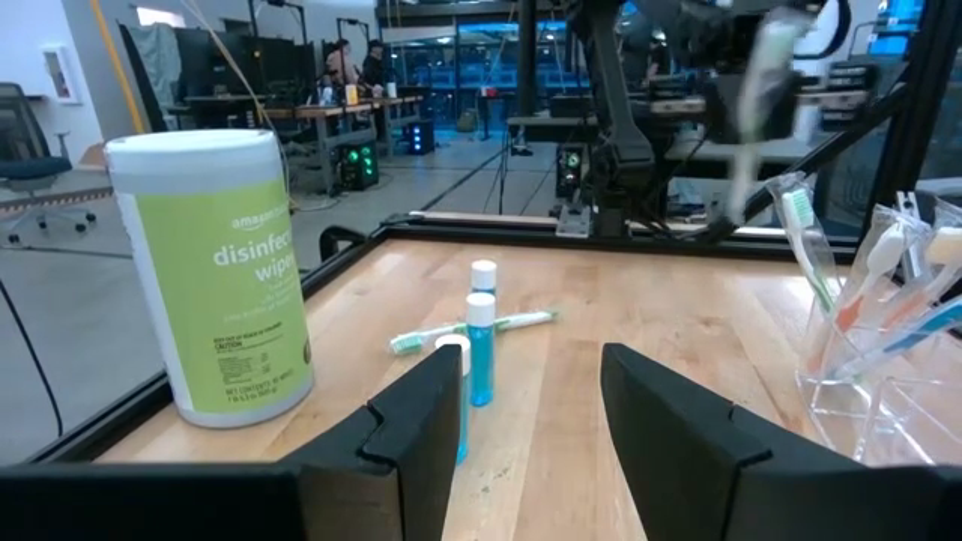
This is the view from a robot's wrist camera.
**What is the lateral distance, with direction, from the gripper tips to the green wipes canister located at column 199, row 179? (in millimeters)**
Left by 195 mm.

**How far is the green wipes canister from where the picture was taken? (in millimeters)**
About 311 mm.

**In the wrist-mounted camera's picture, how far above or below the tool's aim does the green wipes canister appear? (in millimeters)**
Up by 7 mm.

